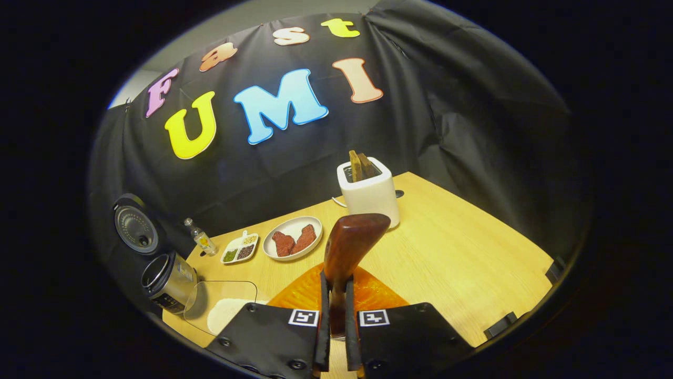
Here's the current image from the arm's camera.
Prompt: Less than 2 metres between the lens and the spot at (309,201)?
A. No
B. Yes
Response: B. Yes

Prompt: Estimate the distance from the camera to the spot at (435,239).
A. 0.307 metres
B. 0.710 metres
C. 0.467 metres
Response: A. 0.307 metres

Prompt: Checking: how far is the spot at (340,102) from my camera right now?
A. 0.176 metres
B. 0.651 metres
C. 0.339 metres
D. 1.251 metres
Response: B. 0.651 metres

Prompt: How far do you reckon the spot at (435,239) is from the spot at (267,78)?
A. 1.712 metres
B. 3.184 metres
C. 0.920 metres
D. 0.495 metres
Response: C. 0.920 metres

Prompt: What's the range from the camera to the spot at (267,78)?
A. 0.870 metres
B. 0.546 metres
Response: B. 0.546 metres

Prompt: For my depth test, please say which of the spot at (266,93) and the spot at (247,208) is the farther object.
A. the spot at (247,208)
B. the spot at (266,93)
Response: A. the spot at (247,208)

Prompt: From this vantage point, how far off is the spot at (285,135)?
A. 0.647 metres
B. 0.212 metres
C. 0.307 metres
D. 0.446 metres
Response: A. 0.647 metres

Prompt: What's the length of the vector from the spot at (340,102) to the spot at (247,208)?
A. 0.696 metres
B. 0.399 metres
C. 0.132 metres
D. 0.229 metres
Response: A. 0.696 metres

